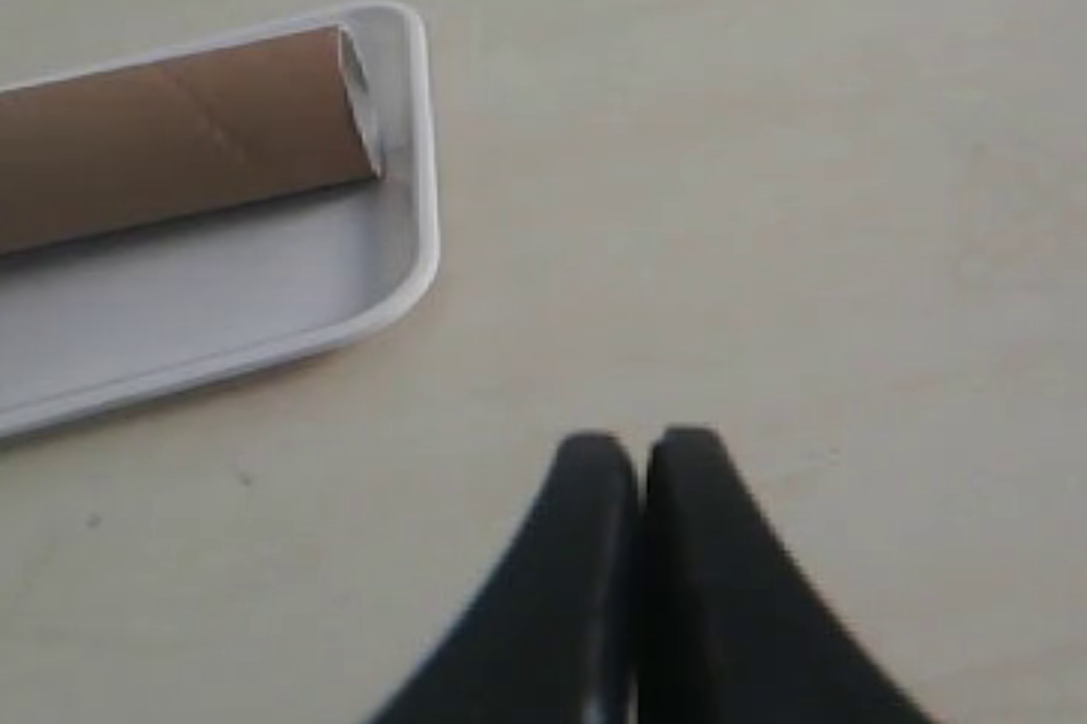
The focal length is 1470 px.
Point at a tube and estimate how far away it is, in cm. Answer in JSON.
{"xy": [28, 163], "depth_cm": 44.7}
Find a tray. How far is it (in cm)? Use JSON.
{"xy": [390, 273], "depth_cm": 44.3}
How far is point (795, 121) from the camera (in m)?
0.482
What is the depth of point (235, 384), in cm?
42.5
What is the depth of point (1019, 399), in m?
0.365
